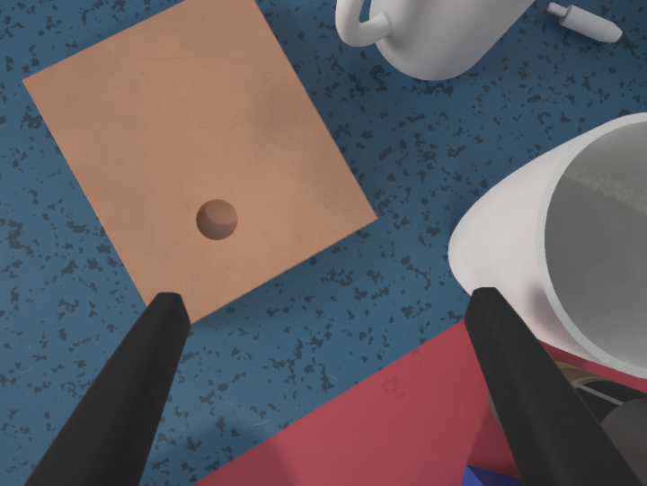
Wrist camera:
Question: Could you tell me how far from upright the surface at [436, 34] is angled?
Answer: Around 1°.

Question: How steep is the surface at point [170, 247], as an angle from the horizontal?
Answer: Around 0°.

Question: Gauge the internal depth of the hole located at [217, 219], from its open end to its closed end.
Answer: Around 0.7 cm.

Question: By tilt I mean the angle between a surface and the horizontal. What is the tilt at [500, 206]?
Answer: Around 87°.

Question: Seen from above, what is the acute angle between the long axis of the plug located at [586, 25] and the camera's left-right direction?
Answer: Around 21°.

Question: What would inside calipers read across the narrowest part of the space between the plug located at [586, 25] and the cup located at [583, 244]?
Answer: Around 10.2 cm.

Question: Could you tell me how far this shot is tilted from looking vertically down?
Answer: Around 5°.

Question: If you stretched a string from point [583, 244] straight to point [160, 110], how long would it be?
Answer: Around 20.0 cm.

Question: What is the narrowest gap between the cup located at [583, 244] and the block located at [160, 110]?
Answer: Around 3.6 cm.

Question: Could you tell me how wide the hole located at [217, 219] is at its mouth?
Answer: Around 1.8 cm.

